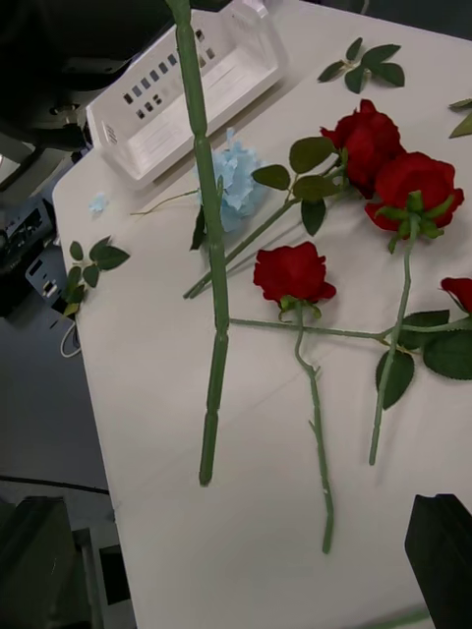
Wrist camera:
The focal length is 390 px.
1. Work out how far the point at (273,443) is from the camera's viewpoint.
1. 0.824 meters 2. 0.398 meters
2
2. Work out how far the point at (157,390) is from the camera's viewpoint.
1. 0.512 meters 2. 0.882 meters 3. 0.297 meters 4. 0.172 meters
1
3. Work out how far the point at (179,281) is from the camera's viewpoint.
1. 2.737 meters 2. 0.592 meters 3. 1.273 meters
2
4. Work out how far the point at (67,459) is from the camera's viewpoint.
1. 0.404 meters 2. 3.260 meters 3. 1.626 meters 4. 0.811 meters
3
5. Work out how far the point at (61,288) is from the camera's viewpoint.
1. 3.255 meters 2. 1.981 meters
2
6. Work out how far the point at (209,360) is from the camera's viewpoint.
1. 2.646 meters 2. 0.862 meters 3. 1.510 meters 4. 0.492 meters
4
